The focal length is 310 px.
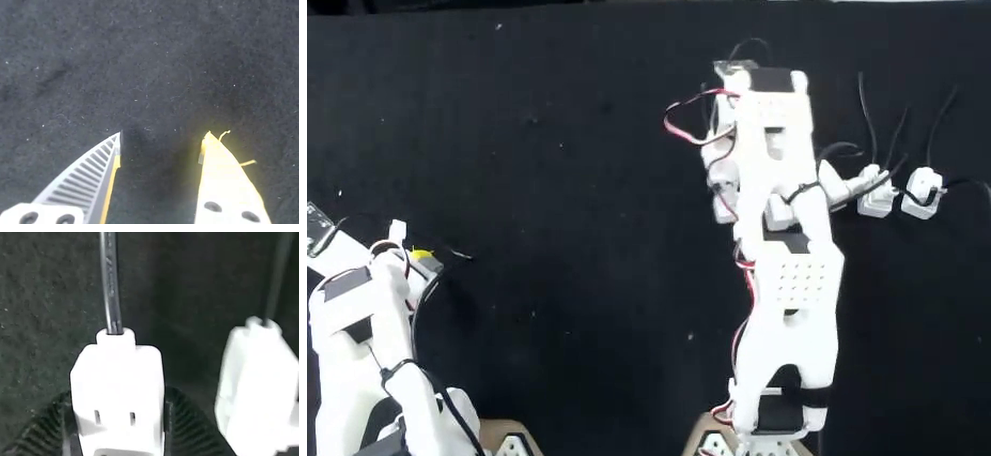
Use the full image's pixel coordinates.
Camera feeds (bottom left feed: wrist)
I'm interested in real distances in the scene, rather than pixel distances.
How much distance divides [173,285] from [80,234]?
0.040 metres

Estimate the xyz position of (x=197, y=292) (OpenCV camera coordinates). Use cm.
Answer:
(1.9, -2.0, 12.6)

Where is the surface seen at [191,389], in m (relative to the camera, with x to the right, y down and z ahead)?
(0.020, 0.022, 0.151)

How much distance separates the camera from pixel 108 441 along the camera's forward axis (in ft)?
0.377

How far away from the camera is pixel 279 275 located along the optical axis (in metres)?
0.123

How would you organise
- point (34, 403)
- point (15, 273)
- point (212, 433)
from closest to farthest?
point (212, 433) < point (15, 273) < point (34, 403)

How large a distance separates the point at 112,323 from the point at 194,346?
5.0 centimetres

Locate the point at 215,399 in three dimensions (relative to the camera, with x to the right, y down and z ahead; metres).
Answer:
(0.033, 0.028, 0.154)

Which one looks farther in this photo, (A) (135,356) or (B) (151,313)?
(B) (151,313)

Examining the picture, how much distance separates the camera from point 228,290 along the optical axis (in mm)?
126

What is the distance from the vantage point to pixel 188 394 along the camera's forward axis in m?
0.153

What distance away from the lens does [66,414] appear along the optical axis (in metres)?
0.110

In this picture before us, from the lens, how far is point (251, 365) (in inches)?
4.42

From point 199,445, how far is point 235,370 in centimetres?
3.9

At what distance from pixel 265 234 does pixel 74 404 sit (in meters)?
0.092

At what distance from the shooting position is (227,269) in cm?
12.1

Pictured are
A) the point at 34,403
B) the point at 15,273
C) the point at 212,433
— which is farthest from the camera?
the point at 34,403

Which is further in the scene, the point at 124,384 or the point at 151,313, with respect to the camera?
the point at 151,313

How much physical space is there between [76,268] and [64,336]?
0.104ft

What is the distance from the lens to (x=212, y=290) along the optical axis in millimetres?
126

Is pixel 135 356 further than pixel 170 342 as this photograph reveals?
No

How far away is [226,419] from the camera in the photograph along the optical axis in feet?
0.430

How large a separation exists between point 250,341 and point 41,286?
0.084 metres
